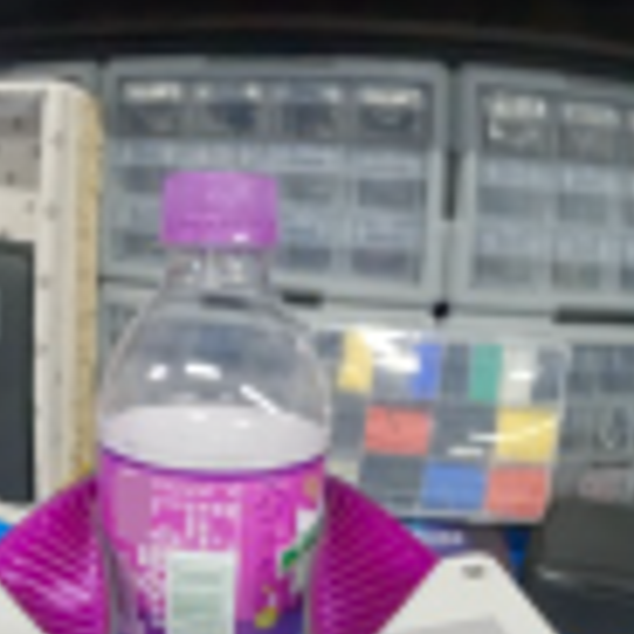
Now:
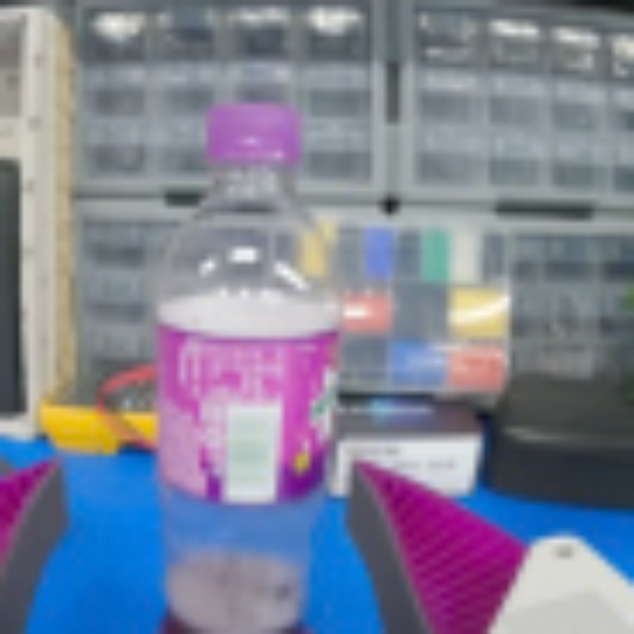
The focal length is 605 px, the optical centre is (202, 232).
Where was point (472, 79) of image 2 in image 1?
[538, 171]
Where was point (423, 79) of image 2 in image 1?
[485, 170]
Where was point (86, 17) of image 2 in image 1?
[117, 85]
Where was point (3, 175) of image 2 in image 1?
[19, 263]
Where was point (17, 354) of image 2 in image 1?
[29, 448]
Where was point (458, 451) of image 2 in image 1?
hidden
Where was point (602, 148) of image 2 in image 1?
out of view
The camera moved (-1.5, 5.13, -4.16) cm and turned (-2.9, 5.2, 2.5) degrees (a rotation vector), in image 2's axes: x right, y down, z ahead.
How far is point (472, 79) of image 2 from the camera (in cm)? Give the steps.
Same point in image 1: (538, 171)
Lens distortion: too large to triangulate
Estimated depth: about 45.3 cm
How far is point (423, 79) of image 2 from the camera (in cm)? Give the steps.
Same point in image 1: (485, 170)
Lens distortion: too large to triangulate
Estimated depth: about 45.9 cm
